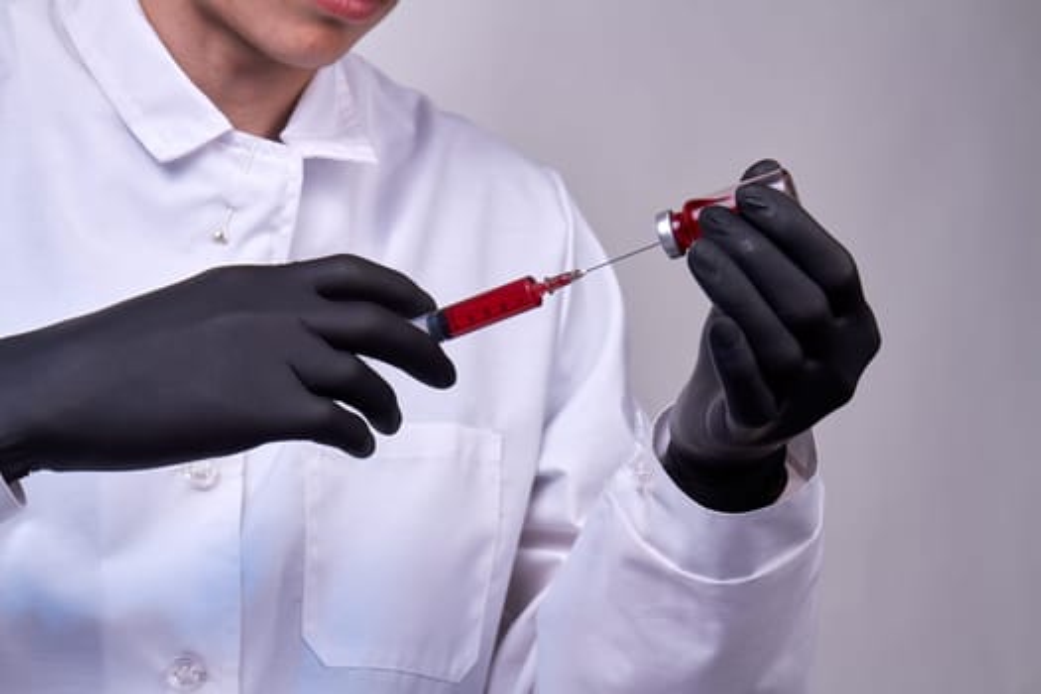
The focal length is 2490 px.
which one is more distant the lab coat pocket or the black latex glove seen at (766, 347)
the lab coat pocket

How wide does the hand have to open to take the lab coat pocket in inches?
approximately 3.9 inches

